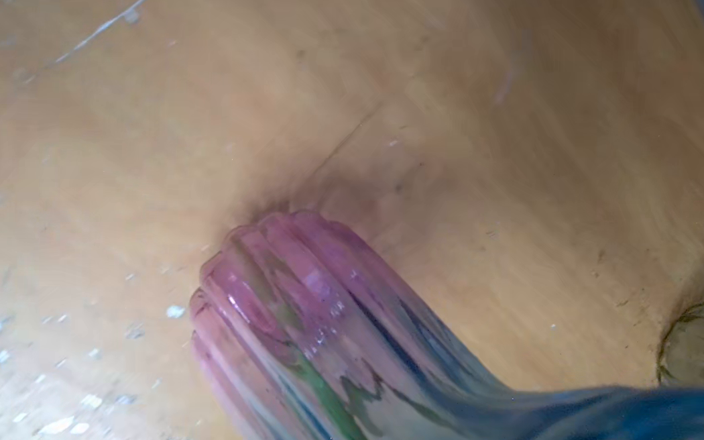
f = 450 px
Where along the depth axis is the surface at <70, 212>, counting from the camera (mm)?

Approximately 224 millimetres.

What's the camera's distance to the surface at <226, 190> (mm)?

It's about 249 millimetres away.

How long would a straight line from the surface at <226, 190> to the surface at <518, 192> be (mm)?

About 193 millimetres.

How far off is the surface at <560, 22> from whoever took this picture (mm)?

I'd say 314 millimetres.

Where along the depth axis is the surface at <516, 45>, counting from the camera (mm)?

304 millimetres, roughly.

